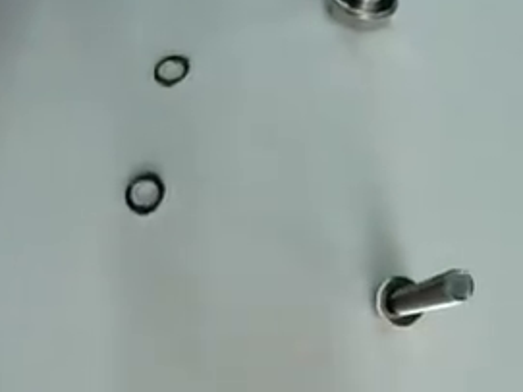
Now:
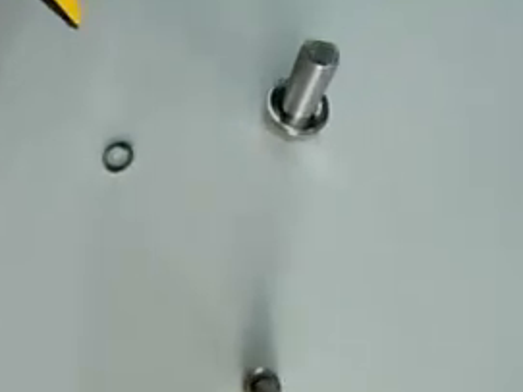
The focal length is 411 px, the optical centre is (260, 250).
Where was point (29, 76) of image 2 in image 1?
[57, 21]
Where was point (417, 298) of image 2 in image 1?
out of view
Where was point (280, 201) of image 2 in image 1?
[368, 90]
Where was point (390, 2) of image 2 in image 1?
out of view
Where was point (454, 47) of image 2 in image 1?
out of view
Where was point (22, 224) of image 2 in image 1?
[63, 163]
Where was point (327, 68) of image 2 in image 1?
out of view
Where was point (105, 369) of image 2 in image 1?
[186, 317]
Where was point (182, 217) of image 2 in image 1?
[259, 118]
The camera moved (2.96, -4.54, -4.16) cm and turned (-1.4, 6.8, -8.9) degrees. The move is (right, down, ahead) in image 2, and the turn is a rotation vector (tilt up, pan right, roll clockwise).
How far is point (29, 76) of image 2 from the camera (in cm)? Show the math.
Match in image 1: (57, 21)
Lens distortion: too large to triangulate
Depth ≈ 21.6 cm
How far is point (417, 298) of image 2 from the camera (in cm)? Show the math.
Match in image 1: out of view, so can't triangulate
Depth ≈ 22.3 cm
